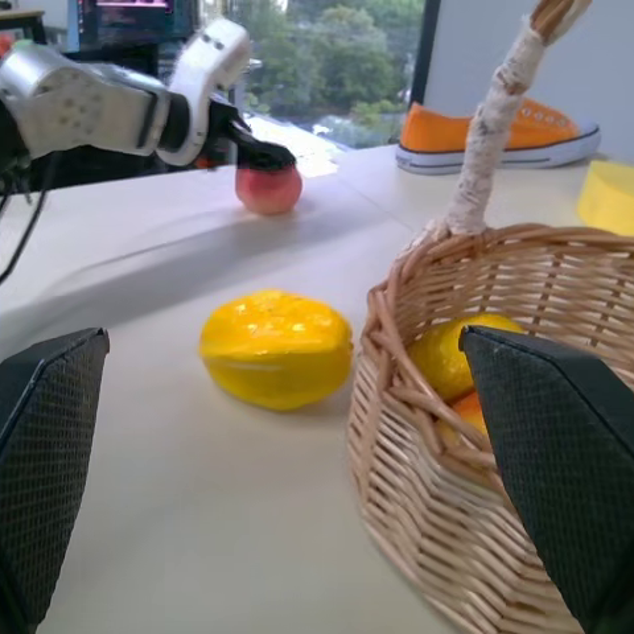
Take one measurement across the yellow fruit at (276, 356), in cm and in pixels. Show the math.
Real span ≈ 6.9 cm
Edge pixels: (276, 291), (276, 410)
Span in the image = 410 − 291 = 119 px
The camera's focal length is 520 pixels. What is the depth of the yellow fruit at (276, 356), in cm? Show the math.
Depth = focal length × real span / span in the image = 520 × 6.9 / 119 = 30.2 cm
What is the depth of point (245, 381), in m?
0.288
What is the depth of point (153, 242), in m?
0.495
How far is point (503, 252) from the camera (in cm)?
28.6
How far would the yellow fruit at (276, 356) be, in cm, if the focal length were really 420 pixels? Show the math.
Depth = focal length × real span / span in the image = 420 × 6.9 / 119 = 24.4 cm
